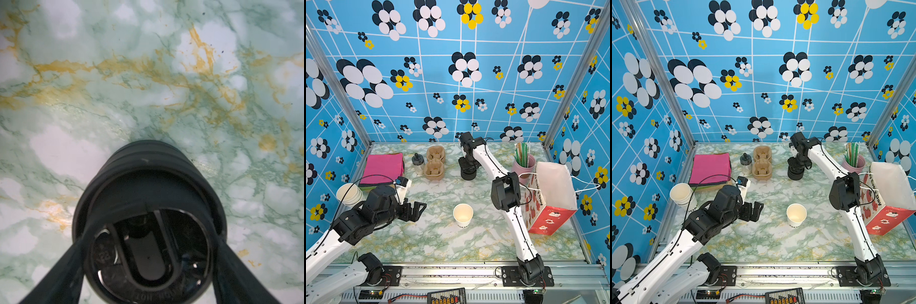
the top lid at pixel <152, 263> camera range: 8 centimetres.
